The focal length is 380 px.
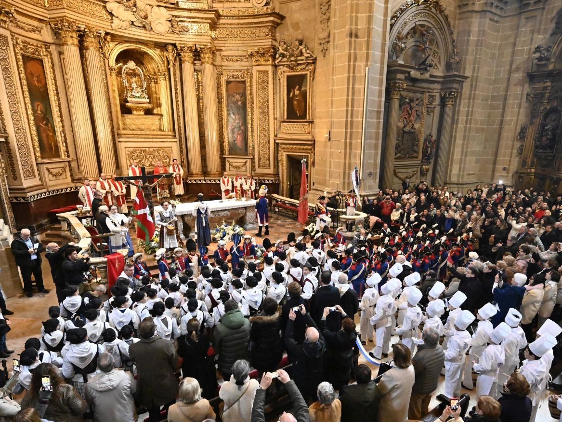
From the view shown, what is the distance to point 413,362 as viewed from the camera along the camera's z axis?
4.12m

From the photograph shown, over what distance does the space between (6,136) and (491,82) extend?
18354 mm

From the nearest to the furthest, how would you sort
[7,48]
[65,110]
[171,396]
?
[171,396], [7,48], [65,110]

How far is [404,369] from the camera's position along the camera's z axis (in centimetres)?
350

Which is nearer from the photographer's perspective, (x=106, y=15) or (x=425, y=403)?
(x=425, y=403)

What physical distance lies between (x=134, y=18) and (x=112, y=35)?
3.36ft

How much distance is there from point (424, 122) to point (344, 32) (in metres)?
5.56

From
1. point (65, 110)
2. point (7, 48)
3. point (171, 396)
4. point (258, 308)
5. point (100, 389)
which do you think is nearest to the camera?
point (100, 389)

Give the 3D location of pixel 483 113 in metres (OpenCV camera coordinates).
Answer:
(9.28, -4.38, 17.24)

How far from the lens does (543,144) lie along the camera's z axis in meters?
15.8

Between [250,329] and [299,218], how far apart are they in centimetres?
980

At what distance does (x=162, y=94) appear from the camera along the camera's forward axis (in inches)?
649

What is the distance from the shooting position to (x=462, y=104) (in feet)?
55.8

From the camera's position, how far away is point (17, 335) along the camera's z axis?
681 cm

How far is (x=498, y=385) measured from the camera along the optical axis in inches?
187

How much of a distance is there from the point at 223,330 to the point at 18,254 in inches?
227

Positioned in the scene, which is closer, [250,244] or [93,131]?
[250,244]

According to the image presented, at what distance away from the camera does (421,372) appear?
4013mm

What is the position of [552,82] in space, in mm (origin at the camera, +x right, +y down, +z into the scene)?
(11212, -5217, 15494)

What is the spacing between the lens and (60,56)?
45.7 ft

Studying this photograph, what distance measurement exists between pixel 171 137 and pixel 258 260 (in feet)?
34.1

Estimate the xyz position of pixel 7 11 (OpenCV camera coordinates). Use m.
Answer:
(-7.48, -5.40, 11.91)
